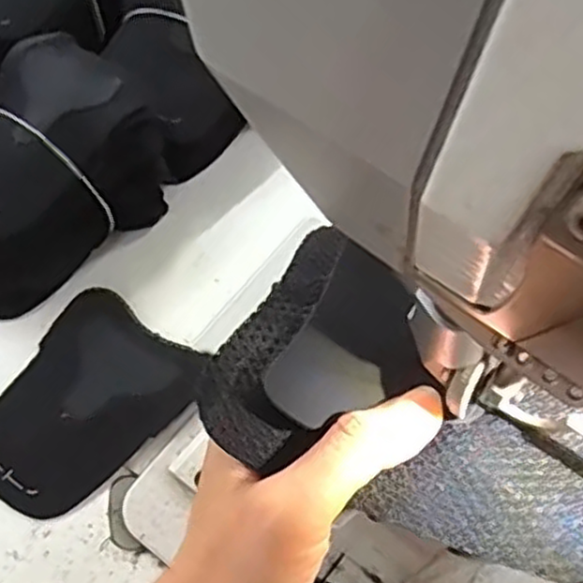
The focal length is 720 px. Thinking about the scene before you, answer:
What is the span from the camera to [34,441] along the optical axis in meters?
0.386

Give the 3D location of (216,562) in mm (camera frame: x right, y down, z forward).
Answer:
(-22, 80, 202)

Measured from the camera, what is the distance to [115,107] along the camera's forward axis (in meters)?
0.417

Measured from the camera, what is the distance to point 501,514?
216mm

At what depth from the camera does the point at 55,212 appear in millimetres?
420

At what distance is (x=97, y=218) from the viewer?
1.435 feet

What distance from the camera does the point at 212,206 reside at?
501mm

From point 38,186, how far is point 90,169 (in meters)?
0.032

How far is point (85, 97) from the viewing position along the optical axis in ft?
1.374

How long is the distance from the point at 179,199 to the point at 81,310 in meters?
0.115

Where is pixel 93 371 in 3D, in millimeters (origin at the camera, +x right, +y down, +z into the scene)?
(-118, 48, 409)

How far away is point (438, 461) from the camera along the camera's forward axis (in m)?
0.221

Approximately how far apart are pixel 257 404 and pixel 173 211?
30.1 cm

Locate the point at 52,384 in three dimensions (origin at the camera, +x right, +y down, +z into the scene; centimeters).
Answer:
(-14.2, 5.6, 40.7)

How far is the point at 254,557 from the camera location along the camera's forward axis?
0.198m
